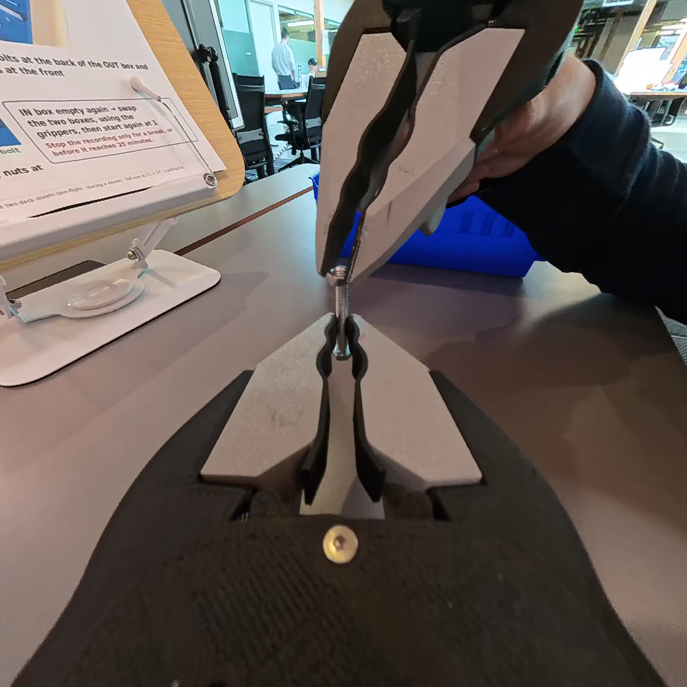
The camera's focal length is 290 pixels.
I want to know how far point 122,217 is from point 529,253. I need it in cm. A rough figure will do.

Roughly 40cm in a straight line.

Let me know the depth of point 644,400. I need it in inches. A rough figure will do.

That's 9in.

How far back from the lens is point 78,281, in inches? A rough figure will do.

Approximately 14in.

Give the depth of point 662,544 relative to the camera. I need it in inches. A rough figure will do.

About 6in from the camera.

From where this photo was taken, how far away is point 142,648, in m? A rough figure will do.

Roughly 0.04m from the viewpoint.

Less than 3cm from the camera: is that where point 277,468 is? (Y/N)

N

